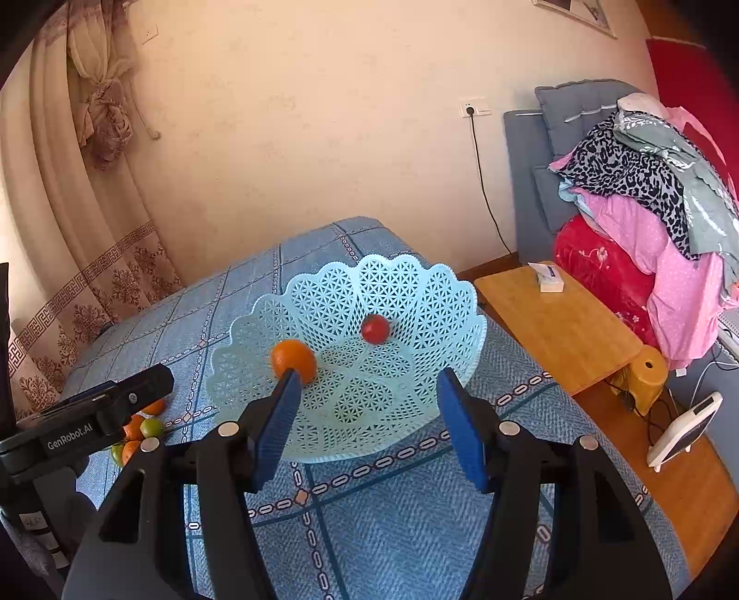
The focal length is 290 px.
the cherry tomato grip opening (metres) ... 0.03
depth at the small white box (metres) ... 0.85
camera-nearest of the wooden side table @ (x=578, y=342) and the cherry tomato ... cherry tomato
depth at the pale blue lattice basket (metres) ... 0.28
